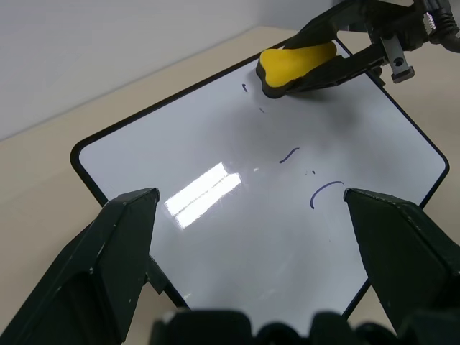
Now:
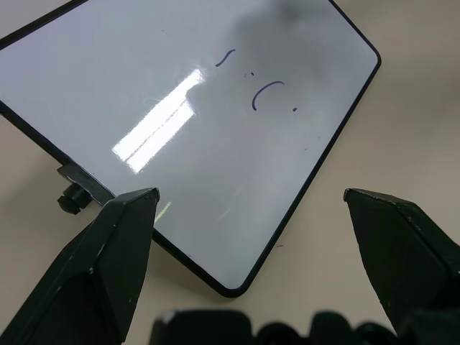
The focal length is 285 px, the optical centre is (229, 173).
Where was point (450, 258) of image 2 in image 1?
on the gripper
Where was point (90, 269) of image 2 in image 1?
on the gripper
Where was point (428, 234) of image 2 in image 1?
on the gripper
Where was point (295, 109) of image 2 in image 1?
hidden
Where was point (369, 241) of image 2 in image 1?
on the gripper
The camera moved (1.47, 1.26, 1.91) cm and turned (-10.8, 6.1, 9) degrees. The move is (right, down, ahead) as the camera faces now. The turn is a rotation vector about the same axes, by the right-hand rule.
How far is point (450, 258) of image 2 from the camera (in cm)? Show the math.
In image 1: it moves with the camera, so can't triangulate
Estimated depth ≈ 6.0 cm
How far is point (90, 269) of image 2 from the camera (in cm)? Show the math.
In image 1: it moves with the camera, so can't triangulate
Estimated depth ≈ 5.8 cm
